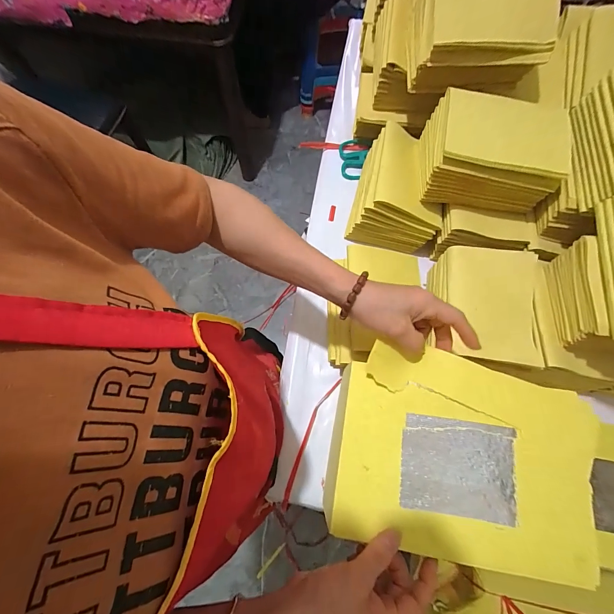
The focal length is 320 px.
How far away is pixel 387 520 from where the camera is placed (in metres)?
0.284

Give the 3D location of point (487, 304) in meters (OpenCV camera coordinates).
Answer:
(0.248, -0.004, 0.434)

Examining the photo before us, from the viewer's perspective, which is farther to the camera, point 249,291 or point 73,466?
point 249,291

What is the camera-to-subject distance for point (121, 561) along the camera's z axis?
161 millimetres

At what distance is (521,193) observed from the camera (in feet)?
1.418

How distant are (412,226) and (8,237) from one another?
46.0cm

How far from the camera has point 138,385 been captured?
178mm

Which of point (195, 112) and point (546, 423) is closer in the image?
point (546, 423)

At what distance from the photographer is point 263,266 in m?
0.341

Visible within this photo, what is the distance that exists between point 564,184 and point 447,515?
0.430m

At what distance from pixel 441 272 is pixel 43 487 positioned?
18.45 inches

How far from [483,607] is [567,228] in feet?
2.820

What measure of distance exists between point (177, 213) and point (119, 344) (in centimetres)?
14.3

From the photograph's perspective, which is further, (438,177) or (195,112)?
(195,112)

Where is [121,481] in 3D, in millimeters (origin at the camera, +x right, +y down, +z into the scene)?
(-96, 91, 164)

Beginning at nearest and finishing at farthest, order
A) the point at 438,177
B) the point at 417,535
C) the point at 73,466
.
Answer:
the point at 73,466 → the point at 417,535 → the point at 438,177

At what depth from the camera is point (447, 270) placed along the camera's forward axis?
456 millimetres

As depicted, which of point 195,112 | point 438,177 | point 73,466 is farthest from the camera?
point 195,112

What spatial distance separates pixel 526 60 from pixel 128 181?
52.5cm

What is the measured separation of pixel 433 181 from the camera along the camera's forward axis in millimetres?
436

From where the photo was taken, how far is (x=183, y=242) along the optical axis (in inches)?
12.16

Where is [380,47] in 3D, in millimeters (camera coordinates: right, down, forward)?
(146, -519, 632)

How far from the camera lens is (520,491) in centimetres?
28.9
